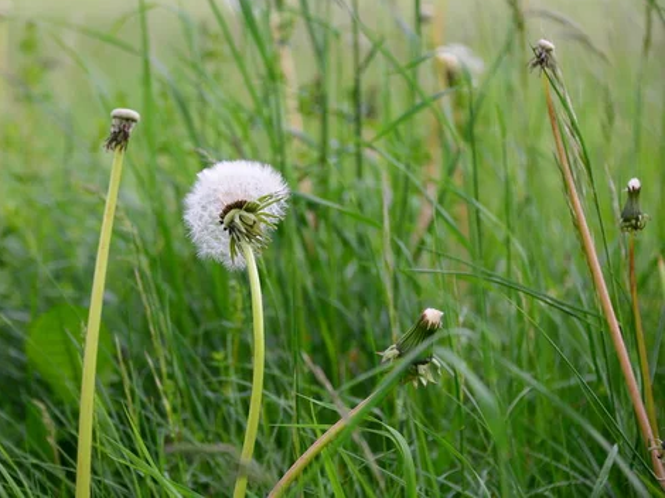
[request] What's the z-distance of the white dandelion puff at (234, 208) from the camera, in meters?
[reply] Looks like 0.523m.
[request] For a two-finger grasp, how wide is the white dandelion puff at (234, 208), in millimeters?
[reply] Just about 45mm.
